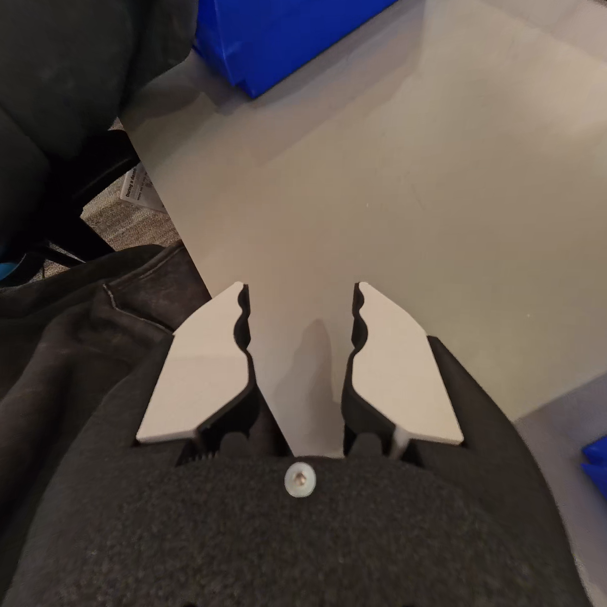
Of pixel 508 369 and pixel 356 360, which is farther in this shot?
pixel 508 369

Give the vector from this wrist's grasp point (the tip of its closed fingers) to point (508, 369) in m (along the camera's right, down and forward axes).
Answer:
(0.141, 0.054, 0.030)

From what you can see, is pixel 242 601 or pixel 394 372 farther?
pixel 394 372

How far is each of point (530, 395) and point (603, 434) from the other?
0.134ft

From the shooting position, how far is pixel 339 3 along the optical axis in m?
0.27

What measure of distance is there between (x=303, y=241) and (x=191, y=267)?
6.74 inches

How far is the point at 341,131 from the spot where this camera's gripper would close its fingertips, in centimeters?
21.1

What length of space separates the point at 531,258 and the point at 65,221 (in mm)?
549

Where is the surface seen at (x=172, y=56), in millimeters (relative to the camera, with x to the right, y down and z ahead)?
(-136, -256, 264)

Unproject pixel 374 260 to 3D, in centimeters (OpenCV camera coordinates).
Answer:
(6.0, -3.7, 21.5)

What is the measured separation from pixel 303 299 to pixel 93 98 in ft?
0.93

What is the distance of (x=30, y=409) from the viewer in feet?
0.60

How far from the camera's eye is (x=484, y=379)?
6.87 inches

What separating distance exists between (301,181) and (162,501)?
0.856 ft

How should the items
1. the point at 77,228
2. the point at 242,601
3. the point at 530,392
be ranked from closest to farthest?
the point at 242,601
the point at 530,392
the point at 77,228

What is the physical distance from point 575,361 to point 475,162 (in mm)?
175

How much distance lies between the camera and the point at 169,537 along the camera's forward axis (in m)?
0.04

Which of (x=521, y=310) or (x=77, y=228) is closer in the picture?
(x=521, y=310)

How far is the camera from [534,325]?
17.9cm

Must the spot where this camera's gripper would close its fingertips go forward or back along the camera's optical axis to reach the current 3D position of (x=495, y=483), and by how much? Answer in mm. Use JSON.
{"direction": "back", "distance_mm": 91}

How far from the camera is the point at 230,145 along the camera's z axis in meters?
0.28

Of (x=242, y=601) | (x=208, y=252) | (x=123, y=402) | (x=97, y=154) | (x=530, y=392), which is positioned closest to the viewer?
(x=242, y=601)

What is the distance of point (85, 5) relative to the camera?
0.654 feet

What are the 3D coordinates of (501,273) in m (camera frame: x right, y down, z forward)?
(0.151, -0.022, 0.194)

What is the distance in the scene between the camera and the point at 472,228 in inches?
8.21

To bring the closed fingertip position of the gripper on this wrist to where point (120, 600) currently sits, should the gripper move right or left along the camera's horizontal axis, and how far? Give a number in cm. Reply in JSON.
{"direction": "left", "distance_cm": 2.5}

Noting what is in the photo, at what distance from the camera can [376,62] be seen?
11.20 inches
